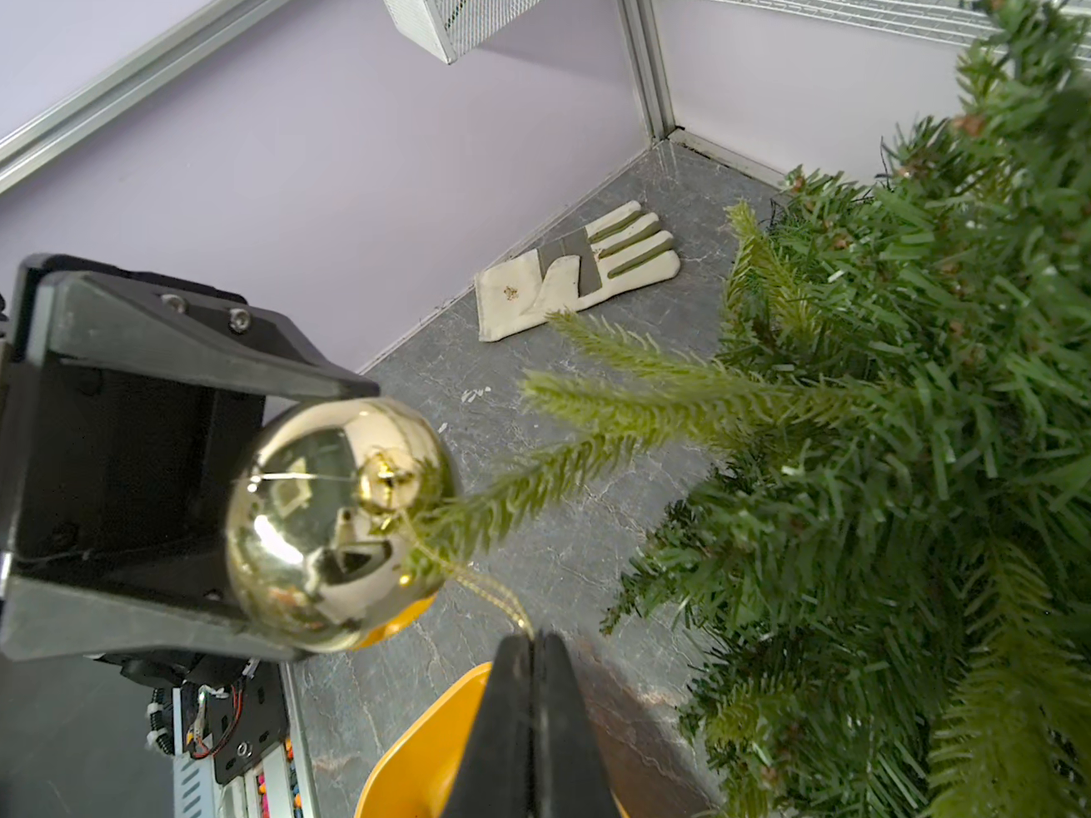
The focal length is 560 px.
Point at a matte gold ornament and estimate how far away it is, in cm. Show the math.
Location: (344, 477)
Opposite edges: (228, 505), (415, 534)
Size in the image = √((415 − 228)² + (534 − 505)²) = 189 px
Physical size ≈ 4.1 cm
Distance from the camera = focal length × physical size ÷ size in the image = 560 × 4.1 ÷ 189 = 12.1 cm
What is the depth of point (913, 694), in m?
0.158
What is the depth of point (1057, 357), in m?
0.117
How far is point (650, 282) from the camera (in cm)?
64.4
